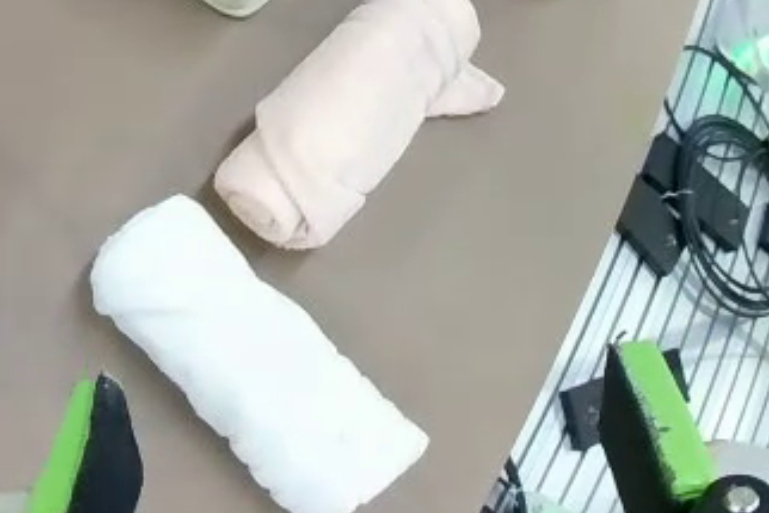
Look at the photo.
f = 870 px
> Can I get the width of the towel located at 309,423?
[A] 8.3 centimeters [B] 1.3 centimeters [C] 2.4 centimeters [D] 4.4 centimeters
[A]
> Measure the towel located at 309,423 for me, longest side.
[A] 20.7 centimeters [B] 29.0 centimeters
[A]
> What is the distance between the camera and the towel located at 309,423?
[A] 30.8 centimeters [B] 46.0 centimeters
[B]
